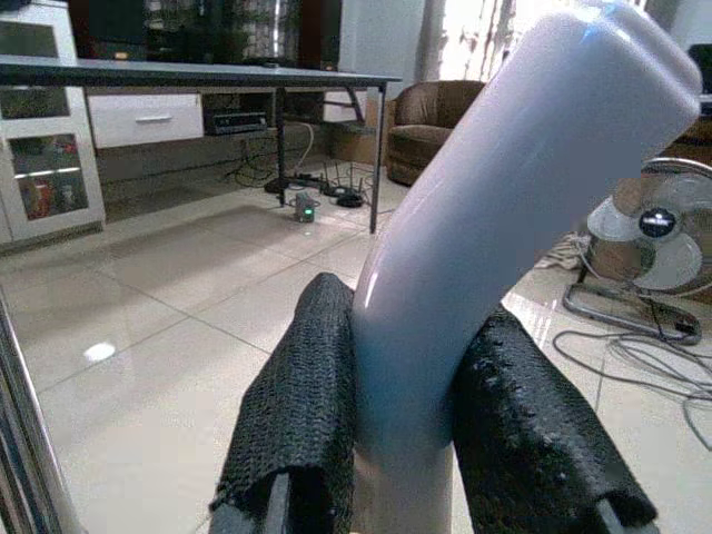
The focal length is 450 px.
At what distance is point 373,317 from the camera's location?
0.247ft

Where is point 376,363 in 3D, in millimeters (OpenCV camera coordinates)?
(3, 17, 74)

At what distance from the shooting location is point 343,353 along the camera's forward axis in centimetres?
7.1

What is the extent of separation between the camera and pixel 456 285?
0.222 ft

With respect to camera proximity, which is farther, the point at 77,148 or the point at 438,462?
the point at 77,148

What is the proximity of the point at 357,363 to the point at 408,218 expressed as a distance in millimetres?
26

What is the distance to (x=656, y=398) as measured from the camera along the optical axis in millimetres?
1031

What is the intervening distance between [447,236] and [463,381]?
0.02m

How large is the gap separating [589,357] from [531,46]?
125.9cm

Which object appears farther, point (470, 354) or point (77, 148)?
point (77, 148)

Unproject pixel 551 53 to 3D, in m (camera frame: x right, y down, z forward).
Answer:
(0.027, -0.029, 0.062)

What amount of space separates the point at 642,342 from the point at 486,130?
56.16 inches

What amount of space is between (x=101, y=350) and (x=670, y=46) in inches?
48.15

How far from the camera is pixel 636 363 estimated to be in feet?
3.76

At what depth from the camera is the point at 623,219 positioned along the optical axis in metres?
1.33

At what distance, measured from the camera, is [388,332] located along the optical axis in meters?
0.07

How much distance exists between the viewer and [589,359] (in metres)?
1.14

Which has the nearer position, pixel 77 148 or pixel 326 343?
pixel 326 343

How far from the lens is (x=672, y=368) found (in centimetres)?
113.9

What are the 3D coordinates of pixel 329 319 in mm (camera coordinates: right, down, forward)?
(-5, 10, 78)
